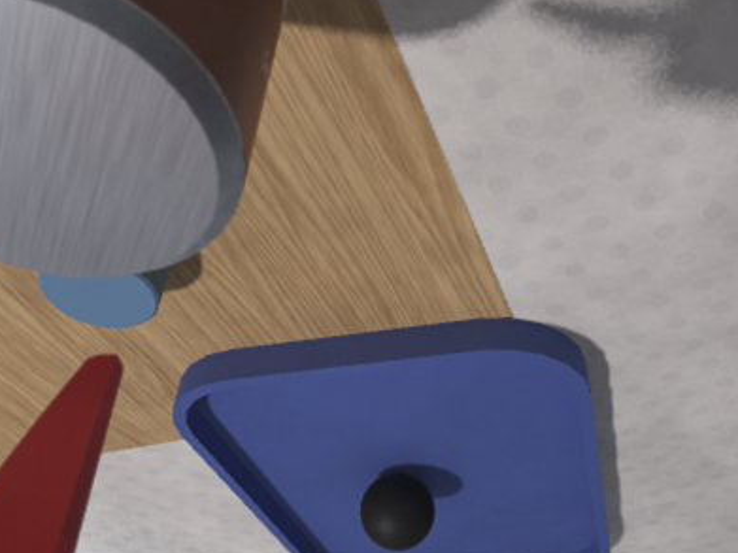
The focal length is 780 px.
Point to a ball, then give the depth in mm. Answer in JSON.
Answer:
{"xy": [397, 512], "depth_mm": 433}

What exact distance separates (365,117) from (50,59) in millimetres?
152

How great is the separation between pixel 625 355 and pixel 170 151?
0.283 meters

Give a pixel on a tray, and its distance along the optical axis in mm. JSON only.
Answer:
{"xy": [421, 429], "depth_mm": 424}

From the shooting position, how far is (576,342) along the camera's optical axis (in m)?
0.361

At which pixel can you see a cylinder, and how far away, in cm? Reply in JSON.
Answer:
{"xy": [106, 297], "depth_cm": 31.4}

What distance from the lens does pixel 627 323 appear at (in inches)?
13.71

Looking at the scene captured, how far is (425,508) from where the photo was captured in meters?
0.439

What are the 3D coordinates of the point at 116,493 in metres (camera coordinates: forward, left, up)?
(0.513, 0.161, -0.139)

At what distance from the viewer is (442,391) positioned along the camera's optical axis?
15.50 inches

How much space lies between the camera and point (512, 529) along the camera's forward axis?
52.0cm

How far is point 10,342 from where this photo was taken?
0.386 m

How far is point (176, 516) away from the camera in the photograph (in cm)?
53.6

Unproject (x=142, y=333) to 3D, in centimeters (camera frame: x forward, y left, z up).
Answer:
(37.4, 10.6, -2.6)

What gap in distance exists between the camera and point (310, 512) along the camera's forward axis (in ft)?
1.685

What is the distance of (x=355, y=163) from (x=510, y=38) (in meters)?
0.073

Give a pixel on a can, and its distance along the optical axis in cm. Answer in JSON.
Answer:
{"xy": [55, 85], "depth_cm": 12.9}
